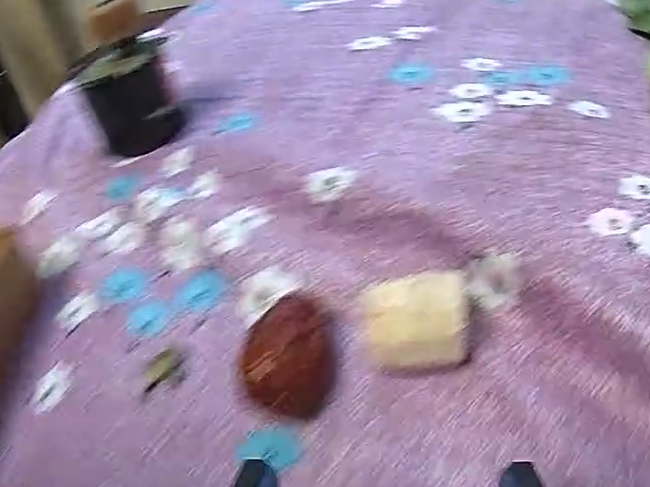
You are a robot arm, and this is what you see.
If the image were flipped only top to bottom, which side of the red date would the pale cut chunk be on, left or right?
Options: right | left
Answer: right
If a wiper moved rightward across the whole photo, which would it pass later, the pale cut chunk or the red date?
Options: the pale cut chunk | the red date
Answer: the pale cut chunk
